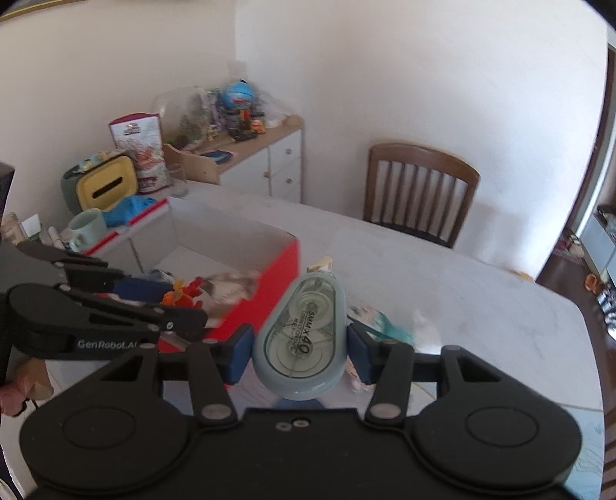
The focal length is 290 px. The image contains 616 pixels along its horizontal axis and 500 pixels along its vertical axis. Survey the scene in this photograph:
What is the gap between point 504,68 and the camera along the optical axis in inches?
26.47

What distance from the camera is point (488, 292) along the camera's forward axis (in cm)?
45.2

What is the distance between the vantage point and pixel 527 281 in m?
0.472

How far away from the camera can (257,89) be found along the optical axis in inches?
44.91

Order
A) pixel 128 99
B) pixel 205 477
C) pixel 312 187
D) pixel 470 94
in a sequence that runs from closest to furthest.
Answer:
pixel 205 477 < pixel 128 99 < pixel 470 94 < pixel 312 187

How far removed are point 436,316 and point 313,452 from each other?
428 millimetres

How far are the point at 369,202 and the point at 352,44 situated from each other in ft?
2.209

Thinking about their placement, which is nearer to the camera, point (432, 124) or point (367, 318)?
point (367, 318)

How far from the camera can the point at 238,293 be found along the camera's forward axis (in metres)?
0.386

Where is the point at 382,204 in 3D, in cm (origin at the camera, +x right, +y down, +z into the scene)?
(34.1, -24.9, 117.3)

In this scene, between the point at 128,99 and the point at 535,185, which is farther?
the point at 535,185

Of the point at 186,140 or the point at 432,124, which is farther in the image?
the point at 432,124

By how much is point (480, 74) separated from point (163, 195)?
116.8 cm

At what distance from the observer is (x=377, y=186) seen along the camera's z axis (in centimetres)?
114.0

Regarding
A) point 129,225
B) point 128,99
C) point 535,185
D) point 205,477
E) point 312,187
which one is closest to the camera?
point 205,477

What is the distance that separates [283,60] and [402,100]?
1.749 ft

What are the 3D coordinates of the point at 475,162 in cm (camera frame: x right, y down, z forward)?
(70.1, -40.6, 96.3)

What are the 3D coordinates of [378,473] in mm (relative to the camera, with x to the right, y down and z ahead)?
(13, 37, 40)

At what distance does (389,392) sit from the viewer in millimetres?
64

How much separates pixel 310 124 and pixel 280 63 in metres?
0.318

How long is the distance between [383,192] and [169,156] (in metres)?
0.830

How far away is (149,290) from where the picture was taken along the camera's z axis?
0.215m

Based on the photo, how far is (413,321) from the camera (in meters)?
0.411
